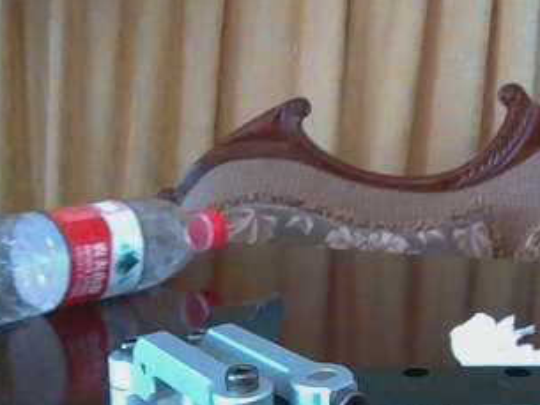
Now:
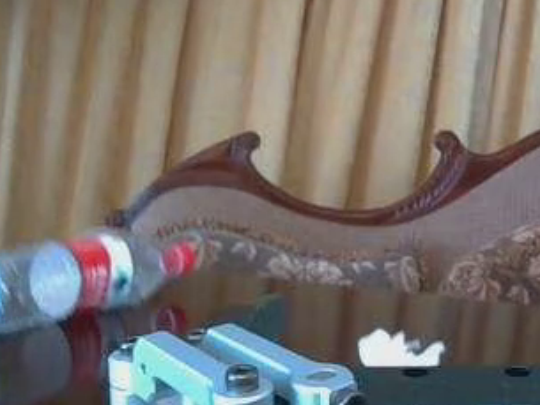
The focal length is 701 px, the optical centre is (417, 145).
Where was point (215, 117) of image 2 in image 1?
[263, 86]
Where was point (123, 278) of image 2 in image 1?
[130, 259]
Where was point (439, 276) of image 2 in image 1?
[515, 243]
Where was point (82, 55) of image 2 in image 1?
[122, 31]
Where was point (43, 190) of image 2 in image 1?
[94, 173]
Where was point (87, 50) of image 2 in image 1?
[127, 25]
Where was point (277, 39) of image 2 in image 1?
[322, 0]
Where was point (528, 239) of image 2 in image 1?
out of view
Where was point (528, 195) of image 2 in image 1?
out of view
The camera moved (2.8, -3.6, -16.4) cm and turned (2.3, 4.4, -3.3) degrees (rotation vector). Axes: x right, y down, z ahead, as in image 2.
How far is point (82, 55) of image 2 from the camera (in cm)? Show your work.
Match in image 1: (122, 31)
Lens distortion: small
With the camera's turn undone = (122, 31) rotated by (-2.3, -4.4, 3.3) degrees = (65, 37)
Disparity in y = 37 - 55 = -18 px
Pixels from centre = 37 - 145 = -108 px
Depth = (focal length · move down - pixels from centre · move ahead) / disparity = (701 · (-3.6) - (-108) · (-16.4)) / (-18) = (-2523.6 - 1771.2) / (-18) = -4294.8 / (-18) = 238.6 cm
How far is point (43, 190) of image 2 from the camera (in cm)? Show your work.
Match in image 1: (94, 173)
Lens distortion: small
With the camera's turn undone = (94, 173) rotated by (-2.3, -4.4, 3.3) degrees = (24, 182)
Disparity in x = 24 - 43 = -19 px
Pixels from centre = 24 - 417 = -393 px
Depth = (focal length · move right - pixels from centre · move ahead) / disparity = (701 · 2.8 - (-393) · (-16.4)) / (-19) = (1962.8 - 6445.2) / (-19) = -4482.4 / (-19) = 235.9 cm
